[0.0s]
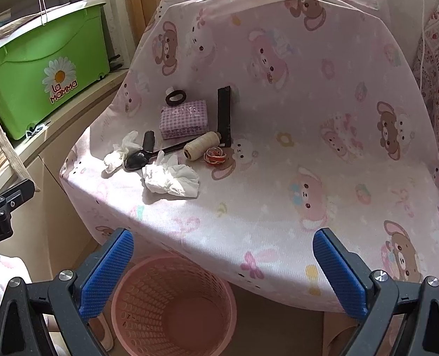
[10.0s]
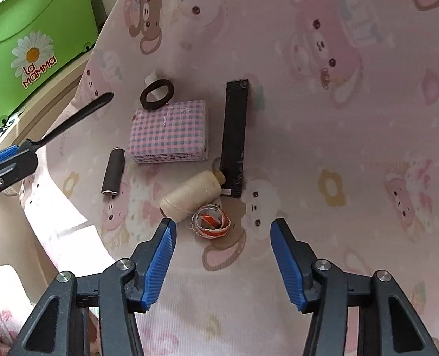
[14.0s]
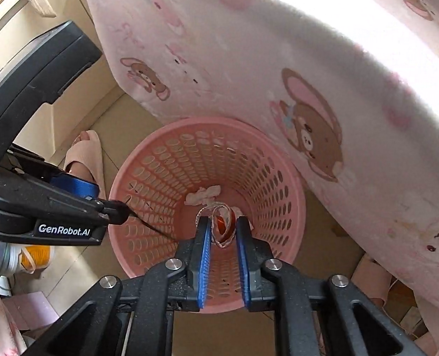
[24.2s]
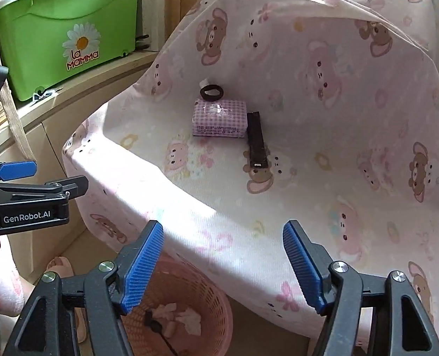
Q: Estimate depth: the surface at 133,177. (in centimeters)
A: Approximately 23.0 centimetres
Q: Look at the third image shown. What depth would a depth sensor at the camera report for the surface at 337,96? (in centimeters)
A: Approximately 6.4 centimetres
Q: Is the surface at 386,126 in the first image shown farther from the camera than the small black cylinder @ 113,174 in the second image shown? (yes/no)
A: Yes
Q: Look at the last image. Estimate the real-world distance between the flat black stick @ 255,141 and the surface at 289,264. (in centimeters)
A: Approximately 16.1 centimetres
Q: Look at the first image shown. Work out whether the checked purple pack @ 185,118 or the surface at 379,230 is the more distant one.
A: The checked purple pack @ 185,118
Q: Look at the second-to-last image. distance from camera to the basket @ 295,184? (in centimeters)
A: Approximately 24.5 centimetres
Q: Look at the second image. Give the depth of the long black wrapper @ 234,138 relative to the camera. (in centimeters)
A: Approximately 17.5 centimetres
